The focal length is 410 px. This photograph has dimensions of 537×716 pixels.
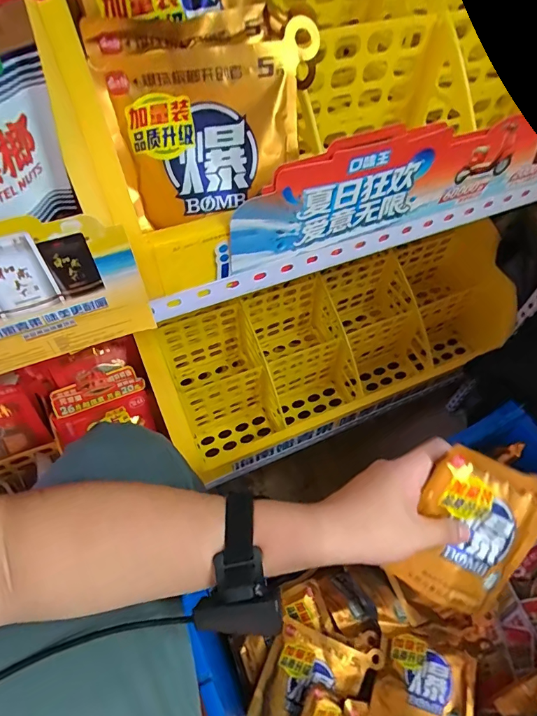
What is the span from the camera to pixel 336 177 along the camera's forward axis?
298mm

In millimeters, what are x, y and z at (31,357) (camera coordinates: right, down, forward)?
(-173, 0, 301)

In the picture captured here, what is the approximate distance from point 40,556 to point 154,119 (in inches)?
12.14

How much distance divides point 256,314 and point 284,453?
0.25 m

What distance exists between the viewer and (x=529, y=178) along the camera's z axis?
406mm

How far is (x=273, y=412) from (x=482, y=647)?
0.47 meters

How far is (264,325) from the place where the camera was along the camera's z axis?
766mm

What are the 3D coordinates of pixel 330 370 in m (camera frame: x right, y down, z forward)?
(0.122, 0.025, 0.813)

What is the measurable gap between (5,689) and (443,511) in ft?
1.25

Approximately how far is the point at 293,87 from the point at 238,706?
698 mm

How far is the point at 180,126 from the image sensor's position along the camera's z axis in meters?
0.28

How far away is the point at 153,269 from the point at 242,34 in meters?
0.17

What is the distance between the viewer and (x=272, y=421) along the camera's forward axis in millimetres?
778

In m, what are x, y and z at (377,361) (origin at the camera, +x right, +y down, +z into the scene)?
(0.222, 0.006, 0.842)

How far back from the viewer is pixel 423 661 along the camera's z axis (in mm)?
562

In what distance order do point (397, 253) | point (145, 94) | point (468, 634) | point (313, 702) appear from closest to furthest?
point (145, 94) → point (313, 702) → point (468, 634) → point (397, 253)

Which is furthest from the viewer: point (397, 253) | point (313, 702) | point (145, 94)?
point (397, 253)

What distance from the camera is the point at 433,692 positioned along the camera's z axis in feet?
1.78

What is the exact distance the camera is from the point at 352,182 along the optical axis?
31.0 cm

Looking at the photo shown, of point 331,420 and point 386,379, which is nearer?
point 331,420

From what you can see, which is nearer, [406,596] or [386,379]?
[406,596]

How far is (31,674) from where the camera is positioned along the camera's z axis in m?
0.33

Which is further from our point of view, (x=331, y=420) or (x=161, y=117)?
(x=331, y=420)
